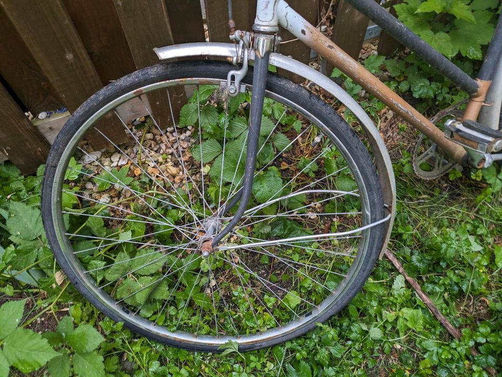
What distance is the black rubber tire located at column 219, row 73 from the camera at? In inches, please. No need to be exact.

I'd estimate 29 in.

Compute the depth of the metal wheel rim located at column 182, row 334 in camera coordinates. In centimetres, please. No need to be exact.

Roughly 92 cm.

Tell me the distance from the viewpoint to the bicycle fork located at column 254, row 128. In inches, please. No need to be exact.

It's 28 in away.

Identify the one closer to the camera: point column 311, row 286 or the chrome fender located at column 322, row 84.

The chrome fender located at column 322, row 84 is nearer.

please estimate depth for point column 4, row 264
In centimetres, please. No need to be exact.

It's about 94 cm away.

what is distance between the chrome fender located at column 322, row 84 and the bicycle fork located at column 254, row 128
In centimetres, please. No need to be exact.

Looks like 14 cm.

